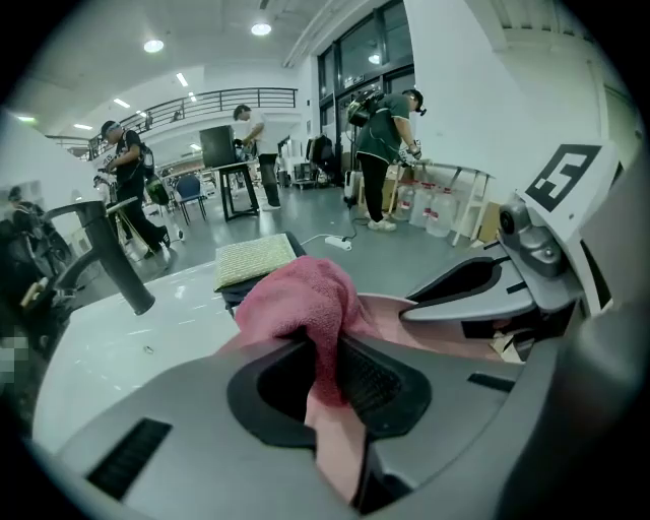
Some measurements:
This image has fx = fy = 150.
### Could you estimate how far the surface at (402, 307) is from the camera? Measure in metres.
The camera is 0.13 m from the surface at (402, 307).

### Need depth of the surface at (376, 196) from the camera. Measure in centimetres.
Roughly 147 cm.

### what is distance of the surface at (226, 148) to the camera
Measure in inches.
Somewhere near 55 in.

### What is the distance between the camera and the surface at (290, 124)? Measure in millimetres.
It's roughly 3970 mm from the lens.

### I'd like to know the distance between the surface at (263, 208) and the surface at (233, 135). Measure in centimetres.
Around 115 cm.

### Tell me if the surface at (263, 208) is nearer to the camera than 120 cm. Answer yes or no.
No.

